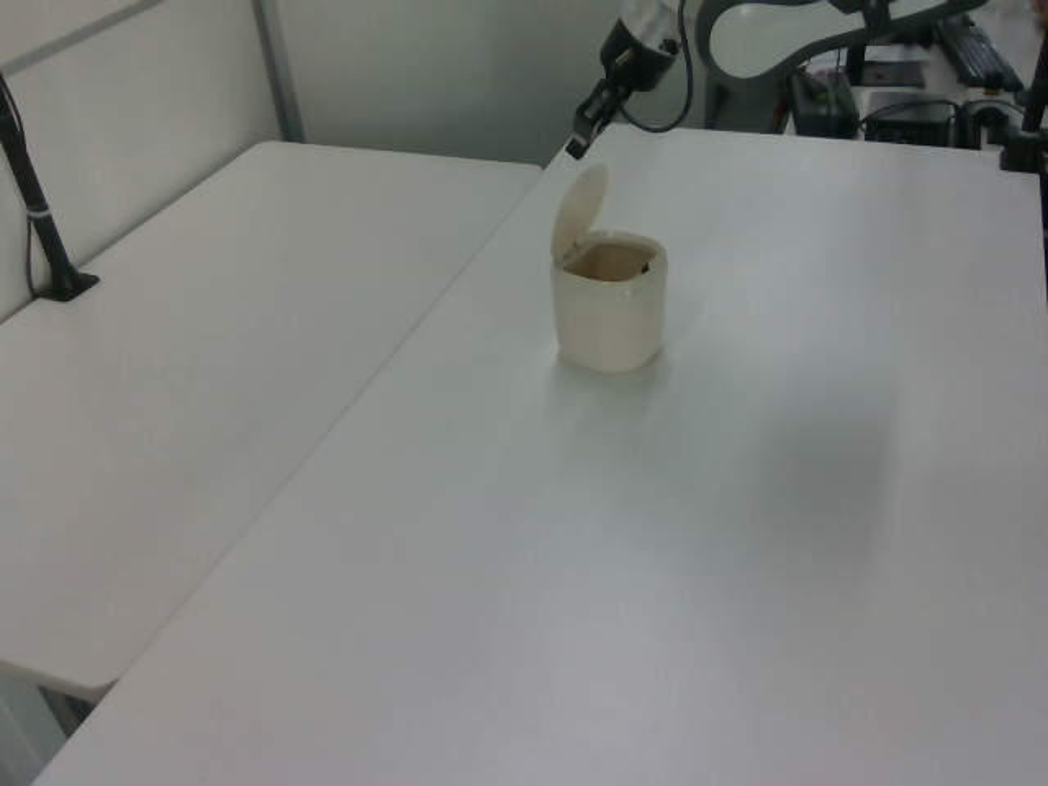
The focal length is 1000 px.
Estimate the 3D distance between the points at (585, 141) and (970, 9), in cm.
44.5
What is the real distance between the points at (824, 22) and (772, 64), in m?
0.056
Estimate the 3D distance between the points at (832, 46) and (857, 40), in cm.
2.1
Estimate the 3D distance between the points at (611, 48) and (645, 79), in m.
0.049
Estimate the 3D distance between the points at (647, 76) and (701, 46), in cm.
13.8
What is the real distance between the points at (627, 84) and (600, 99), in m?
0.035
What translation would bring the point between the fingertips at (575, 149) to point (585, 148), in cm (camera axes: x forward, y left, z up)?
-1.8, -1.1, -0.2
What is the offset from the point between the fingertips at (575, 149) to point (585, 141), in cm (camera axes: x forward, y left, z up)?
-3.0, -1.0, 0.2
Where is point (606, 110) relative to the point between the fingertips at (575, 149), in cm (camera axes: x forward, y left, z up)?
-8.3, -3.0, 2.4
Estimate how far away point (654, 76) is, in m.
1.071
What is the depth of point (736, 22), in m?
0.894
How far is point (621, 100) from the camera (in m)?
1.109
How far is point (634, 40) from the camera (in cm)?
106.1
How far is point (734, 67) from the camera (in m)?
0.918
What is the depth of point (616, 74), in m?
1.072
